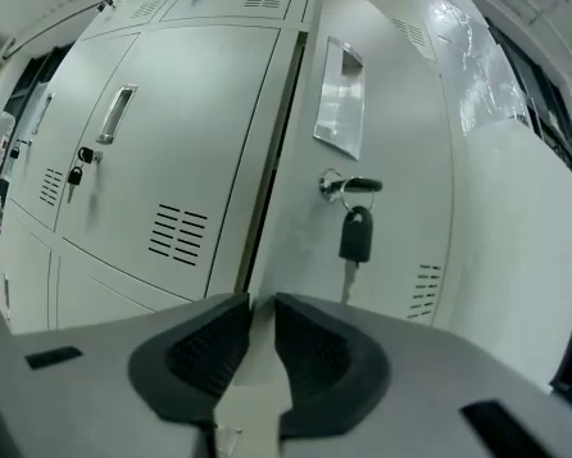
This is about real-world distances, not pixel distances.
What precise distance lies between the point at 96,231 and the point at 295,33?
0.426 meters

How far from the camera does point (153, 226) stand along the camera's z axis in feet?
0.664

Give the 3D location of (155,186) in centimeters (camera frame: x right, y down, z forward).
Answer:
(-16.1, -4.9, 20.3)

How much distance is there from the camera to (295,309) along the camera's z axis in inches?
3.59

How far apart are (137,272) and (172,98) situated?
0.797 feet

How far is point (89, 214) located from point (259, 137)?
0.269m

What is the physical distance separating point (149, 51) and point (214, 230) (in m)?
0.342

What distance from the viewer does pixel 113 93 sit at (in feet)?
0.642

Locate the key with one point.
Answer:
[354,231]

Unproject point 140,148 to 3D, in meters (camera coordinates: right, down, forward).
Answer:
(-0.195, -0.104, 0.201)

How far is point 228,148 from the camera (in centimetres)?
20.8

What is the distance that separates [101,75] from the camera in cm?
19.2

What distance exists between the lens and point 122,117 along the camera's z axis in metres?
0.198

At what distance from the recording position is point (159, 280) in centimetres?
20.3

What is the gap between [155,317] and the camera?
68 mm
